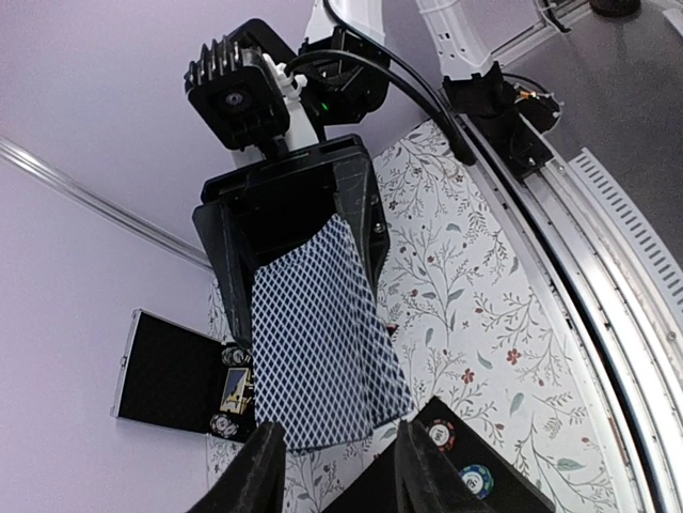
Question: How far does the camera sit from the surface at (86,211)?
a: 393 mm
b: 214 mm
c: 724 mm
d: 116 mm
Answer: c: 724 mm

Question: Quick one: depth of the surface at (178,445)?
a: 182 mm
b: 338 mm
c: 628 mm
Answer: c: 628 mm

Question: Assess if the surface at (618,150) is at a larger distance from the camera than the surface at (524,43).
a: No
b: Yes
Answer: a: No

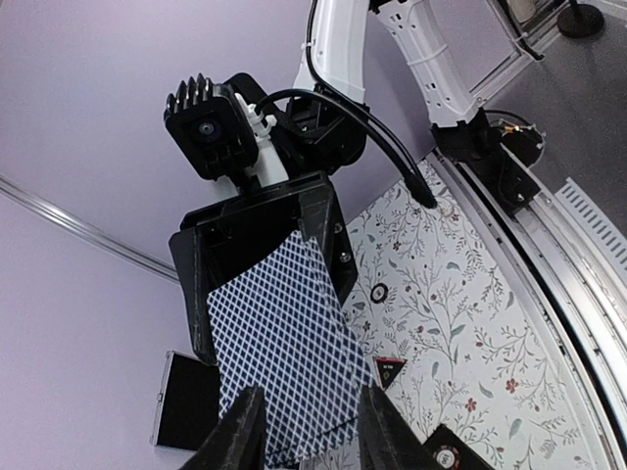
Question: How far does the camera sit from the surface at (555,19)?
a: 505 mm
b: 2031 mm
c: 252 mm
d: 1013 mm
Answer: a: 505 mm

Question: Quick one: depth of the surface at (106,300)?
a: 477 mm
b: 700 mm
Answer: b: 700 mm

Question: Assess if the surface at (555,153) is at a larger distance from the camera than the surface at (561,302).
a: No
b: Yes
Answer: b: Yes

